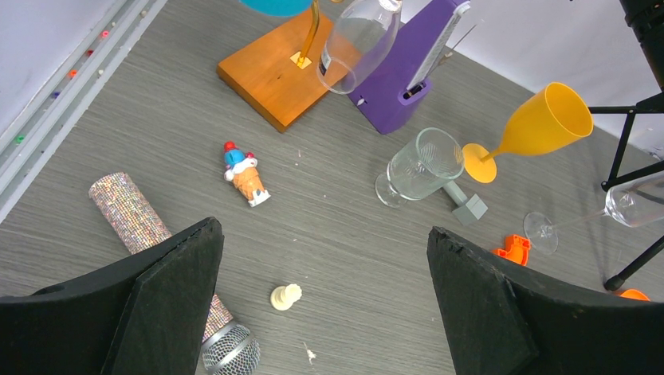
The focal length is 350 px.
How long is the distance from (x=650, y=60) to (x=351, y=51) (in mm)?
234

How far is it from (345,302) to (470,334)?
0.318 metres

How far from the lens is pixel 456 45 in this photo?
2.268 ft

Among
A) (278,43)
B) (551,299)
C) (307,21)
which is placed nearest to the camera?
(551,299)

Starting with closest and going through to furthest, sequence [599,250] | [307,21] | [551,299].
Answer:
[551,299]
[307,21]
[599,250]

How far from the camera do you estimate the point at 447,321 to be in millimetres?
124

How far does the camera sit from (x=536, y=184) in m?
0.620

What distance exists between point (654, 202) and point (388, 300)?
0.361 metres

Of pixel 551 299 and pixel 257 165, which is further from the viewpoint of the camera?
pixel 257 165

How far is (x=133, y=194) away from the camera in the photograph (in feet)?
1.105

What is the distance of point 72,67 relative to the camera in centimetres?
43.5

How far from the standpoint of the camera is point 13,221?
0.321 m

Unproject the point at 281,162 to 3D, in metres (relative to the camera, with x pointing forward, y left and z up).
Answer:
(0.449, 0.065, 0.032)

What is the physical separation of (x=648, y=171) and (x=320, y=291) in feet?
2.046

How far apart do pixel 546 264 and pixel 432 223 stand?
0.721ft

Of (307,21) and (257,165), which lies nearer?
(257,165)

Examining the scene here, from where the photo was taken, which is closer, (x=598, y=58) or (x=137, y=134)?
(x=137, y=134)

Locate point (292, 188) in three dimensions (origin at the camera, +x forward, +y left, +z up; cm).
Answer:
(43.9, 5.1, -0.1)

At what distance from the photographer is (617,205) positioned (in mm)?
459

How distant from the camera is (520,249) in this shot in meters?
0.521

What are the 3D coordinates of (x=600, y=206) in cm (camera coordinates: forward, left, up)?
(66.6, -52.8, -3.8)

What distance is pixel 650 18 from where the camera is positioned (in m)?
0.243

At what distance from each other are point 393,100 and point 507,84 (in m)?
0.374
